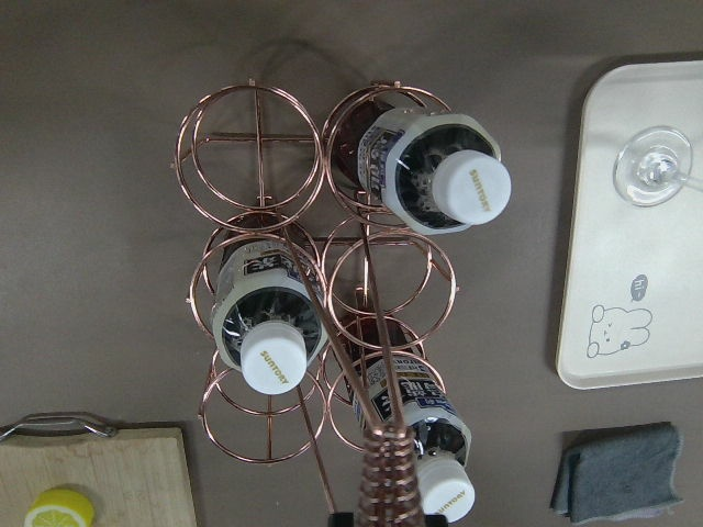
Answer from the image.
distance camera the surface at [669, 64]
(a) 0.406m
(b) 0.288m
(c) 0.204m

(a)

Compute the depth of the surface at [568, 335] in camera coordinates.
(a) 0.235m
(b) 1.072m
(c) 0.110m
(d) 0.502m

(d)

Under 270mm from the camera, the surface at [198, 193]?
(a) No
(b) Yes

(a)

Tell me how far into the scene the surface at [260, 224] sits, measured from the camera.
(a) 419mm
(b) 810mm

(a)

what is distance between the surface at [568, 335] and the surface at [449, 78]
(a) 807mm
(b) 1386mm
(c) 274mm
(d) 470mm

(c)

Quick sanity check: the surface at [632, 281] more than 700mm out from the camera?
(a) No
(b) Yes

(a)

